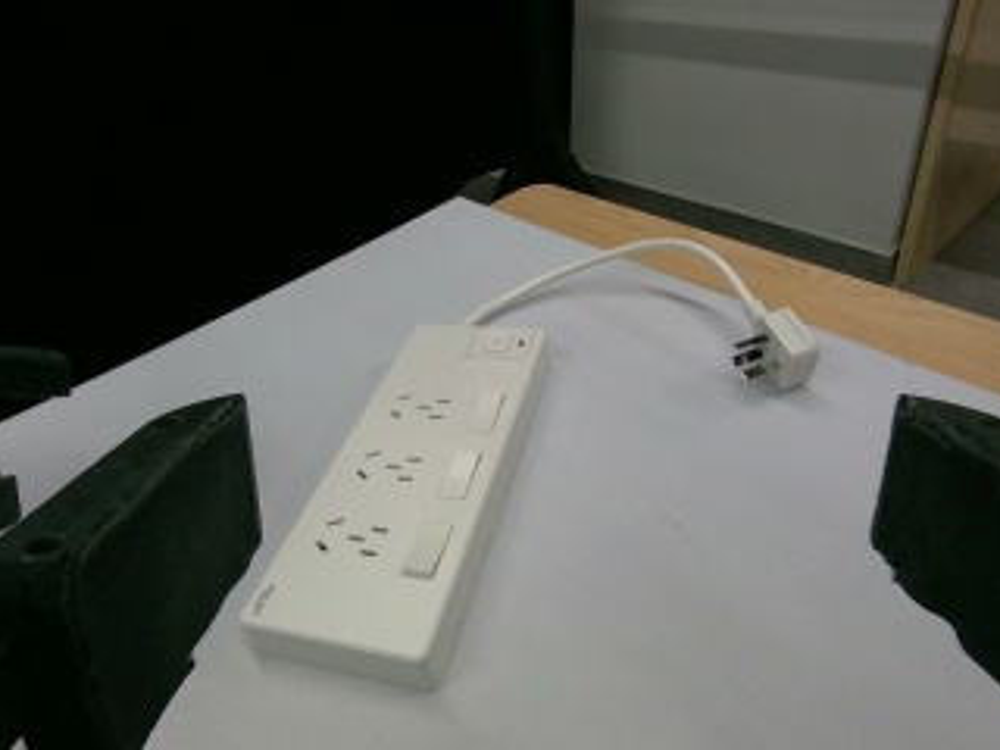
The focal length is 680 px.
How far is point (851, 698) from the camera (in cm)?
24.3
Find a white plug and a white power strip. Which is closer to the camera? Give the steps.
White plug: at (776, 354), depth ~ 35.9 cm
White power strip: at (364, 595), depth ~ 28.1 cm
Depths: 28.1 < 35.9
Closer: white power strip
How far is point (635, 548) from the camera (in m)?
0.307
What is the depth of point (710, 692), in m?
0.253
